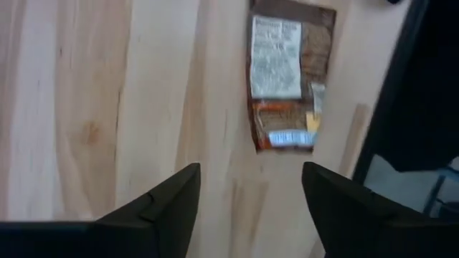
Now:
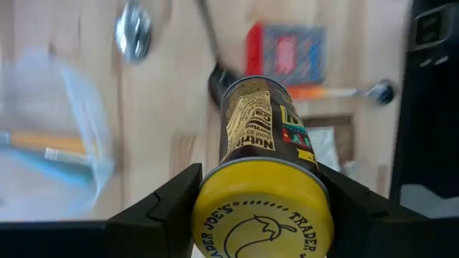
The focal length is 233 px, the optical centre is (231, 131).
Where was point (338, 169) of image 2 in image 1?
[299, 91]
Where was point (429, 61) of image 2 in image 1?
out of view
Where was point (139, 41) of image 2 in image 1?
out of view
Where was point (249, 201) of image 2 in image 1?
moved
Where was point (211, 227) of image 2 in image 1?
moved
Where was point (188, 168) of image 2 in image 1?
on the gripper
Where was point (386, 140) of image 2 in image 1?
[375, 65]
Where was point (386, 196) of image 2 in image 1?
[357, 150]
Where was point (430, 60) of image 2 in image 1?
out of view
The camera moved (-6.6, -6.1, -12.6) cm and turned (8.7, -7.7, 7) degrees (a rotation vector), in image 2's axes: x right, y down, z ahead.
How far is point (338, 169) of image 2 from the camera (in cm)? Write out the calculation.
Same point in image 1: (299, 91)
Lens distortion: small
Corrected for the turn = (299, 91) rotated by (-8.7, 7.7, -7) degrees = (330, 116)
Shift in y = 116 - 169 = -53 px
Pixels from centre = 116 - 131 = -15 px
Depth = (focal length * move down - pixels from centre * move ahead) / shift = (233 * (-6.1) - (-15) * (-12.6)) / (-53) = (-1421.3 - 189) / (-53) = -1610.3 / (-53) = 30.4 cm
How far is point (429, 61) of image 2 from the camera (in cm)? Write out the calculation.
Same point in image 1: out of view, so can't triangulate
Depth: about 30.6 cm
